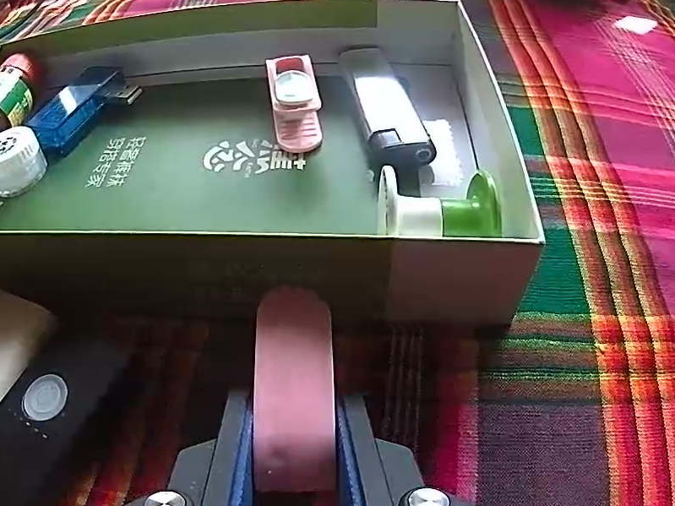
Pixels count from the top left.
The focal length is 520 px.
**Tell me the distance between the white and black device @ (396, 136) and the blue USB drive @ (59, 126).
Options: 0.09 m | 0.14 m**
0.14 m

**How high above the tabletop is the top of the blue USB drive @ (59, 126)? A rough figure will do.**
0.02 m.

